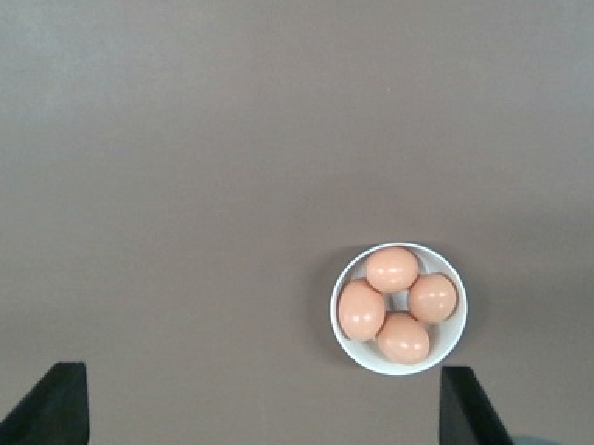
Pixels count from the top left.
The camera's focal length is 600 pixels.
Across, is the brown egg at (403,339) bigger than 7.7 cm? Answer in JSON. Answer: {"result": false}
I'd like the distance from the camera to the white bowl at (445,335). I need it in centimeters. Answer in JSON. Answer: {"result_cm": 53.7}
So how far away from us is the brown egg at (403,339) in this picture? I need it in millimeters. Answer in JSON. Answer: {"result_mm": 518}
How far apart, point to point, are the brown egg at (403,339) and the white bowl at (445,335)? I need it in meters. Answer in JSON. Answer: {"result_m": 0.045}
